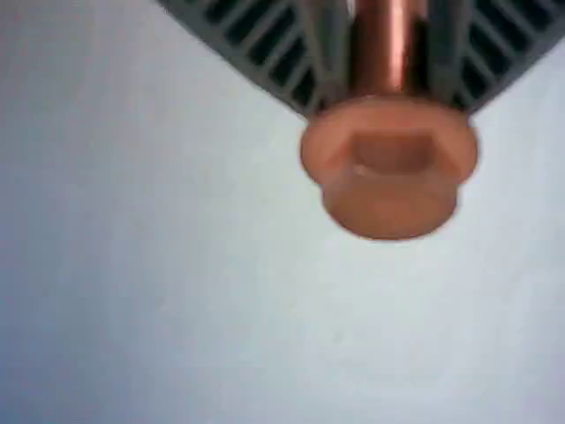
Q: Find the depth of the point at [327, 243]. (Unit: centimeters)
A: 28.7 cm
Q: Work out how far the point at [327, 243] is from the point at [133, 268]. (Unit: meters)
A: 0.137 m
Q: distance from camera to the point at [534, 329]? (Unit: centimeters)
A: 29.7 cm
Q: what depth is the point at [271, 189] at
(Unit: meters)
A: 0.283 m
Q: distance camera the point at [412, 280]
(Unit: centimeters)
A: 29.1 cm
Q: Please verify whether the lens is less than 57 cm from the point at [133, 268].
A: yes
